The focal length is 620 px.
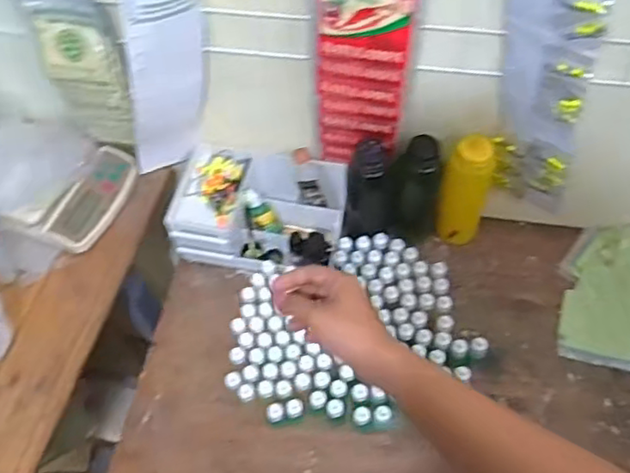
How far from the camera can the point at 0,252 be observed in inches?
31.19

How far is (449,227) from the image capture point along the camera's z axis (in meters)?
0.882

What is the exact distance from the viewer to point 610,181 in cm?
82.7

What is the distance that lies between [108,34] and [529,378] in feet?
2.184

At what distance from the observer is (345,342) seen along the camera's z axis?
0.540 metres

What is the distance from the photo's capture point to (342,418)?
0.762 meters

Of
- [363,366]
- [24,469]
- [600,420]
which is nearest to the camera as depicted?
[363,366]

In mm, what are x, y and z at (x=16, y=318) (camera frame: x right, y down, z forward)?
(-368, 101, 764)

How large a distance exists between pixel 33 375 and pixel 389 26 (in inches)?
22.39

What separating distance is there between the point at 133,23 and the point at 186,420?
0.474m

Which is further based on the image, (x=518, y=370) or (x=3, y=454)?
(x=518, y=370)

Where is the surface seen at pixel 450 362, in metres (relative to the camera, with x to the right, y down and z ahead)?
(0.172, 0.159, 0.781)

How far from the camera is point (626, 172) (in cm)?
80.3

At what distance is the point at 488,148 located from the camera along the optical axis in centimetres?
77.0

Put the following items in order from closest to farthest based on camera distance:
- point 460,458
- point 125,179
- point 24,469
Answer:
point 460,458, point 24,469, point 125,179

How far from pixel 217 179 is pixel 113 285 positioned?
0.673 ft

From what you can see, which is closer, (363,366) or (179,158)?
(363,366)

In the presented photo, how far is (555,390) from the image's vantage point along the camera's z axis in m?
0.787

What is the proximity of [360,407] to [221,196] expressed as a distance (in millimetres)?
341

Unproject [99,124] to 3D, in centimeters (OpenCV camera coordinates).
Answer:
(-30.6, -15.9, 87.8)

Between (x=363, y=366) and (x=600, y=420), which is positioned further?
(x=600, y=420)

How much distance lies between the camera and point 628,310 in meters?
0.825

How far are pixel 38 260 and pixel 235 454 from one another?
354 mm
